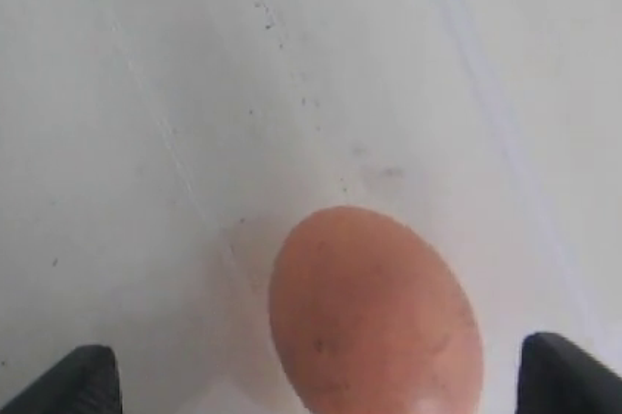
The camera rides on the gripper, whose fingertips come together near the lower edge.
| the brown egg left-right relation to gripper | Right |
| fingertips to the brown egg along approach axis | 1.1 in |
